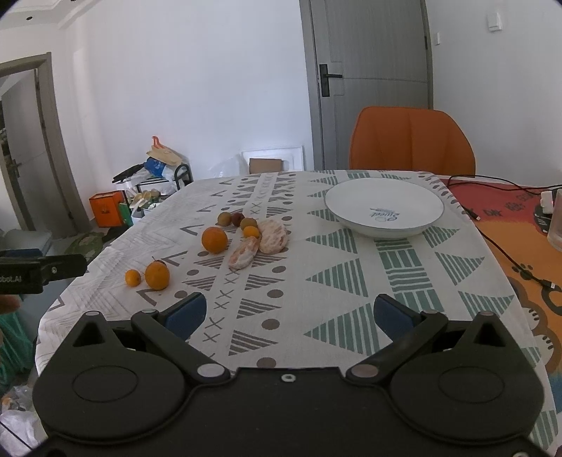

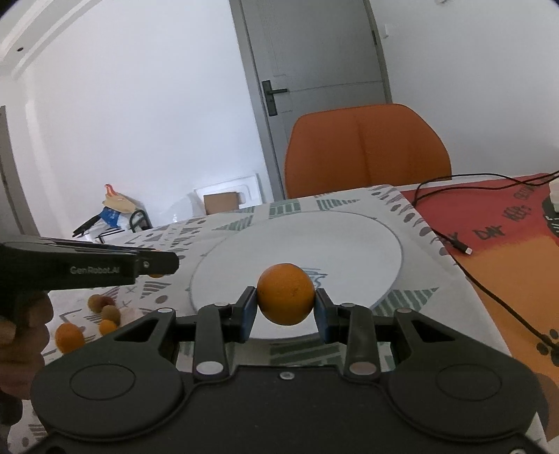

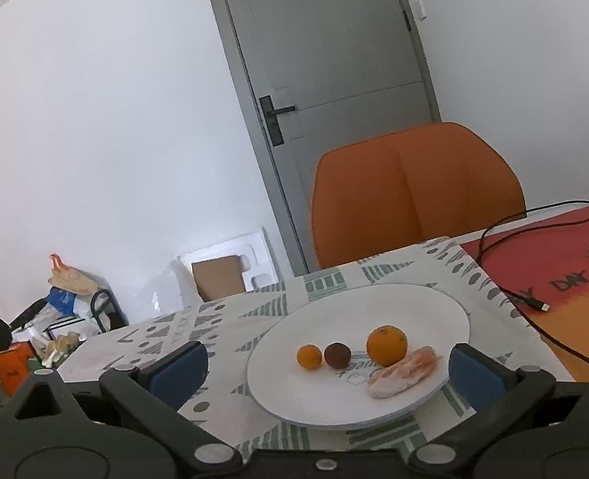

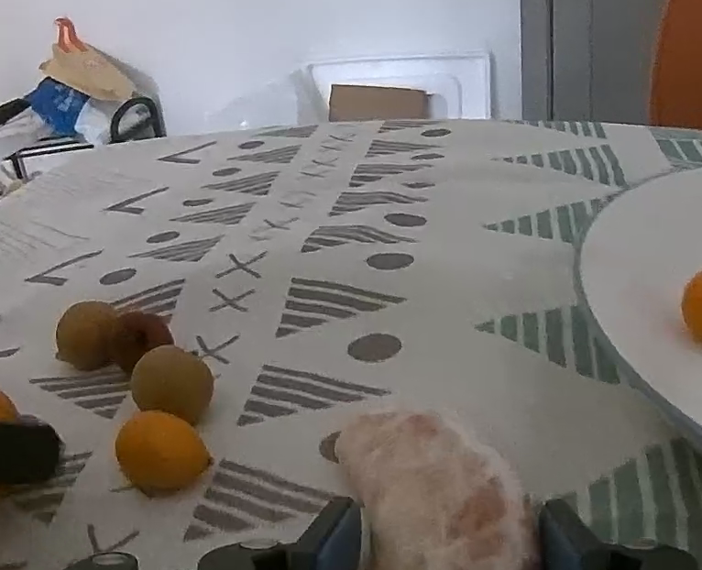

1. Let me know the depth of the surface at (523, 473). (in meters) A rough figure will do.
0.2m
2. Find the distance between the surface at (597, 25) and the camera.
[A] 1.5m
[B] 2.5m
[A] 1.5m
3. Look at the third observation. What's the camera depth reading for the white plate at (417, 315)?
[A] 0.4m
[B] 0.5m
[A] 0.4m
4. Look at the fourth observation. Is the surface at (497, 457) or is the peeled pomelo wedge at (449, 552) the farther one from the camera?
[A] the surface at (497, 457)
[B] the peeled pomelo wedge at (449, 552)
[A] the surface at (497, 457)
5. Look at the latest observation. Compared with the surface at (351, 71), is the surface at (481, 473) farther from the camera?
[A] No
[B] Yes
[A] No
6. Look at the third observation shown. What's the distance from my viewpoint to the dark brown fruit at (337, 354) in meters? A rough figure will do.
0.3m
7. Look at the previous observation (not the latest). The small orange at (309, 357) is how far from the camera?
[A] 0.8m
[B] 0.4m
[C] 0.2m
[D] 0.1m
[B] 0.4m
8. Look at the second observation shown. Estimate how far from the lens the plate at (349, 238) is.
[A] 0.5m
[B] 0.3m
[B] 0.3m
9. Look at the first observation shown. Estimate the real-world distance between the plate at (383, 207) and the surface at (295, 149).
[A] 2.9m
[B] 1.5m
[B] 1.5m
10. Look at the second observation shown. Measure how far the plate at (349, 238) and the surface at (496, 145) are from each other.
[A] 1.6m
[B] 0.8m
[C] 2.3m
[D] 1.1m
[B] 0.8m
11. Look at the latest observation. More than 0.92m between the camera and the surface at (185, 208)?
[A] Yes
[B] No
[B] No
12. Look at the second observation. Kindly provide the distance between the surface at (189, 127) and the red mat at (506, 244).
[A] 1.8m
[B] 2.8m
[A] 1.8m
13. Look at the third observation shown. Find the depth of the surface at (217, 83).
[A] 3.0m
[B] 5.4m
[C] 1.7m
[C] 1.7m
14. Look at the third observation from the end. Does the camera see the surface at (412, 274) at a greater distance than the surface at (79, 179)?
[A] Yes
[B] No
[B] No
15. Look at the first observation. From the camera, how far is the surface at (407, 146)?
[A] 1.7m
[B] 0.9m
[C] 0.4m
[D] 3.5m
[B] 0.9m
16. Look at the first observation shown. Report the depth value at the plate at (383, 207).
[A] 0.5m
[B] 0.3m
[A] 0.5m
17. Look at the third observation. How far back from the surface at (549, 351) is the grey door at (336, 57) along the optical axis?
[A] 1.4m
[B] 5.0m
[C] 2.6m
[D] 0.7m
[A] 1.4m
